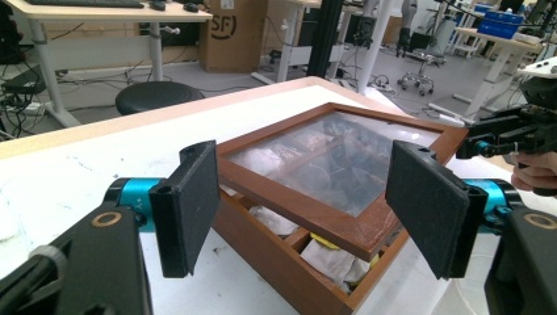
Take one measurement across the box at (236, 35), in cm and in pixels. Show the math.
True span ≈ 57.1 cm
Edges: (200, 34), (261, 37)
Apparent span = √((261 − 200)² + (37 − 34)²) = 61 px
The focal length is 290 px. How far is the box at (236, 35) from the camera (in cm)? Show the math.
Depth = focal length × true span ÷ apparent span = 290 × 57.1 ÷ 61 = 271.5 cm
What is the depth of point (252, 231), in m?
0.24
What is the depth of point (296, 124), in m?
0.37
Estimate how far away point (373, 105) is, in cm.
67.1
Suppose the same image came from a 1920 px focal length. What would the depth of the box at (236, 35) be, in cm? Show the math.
Depth = focal length × true span ÷ apparent span = 1920 × 57.1 ÷ 61 = 1797.2 cm
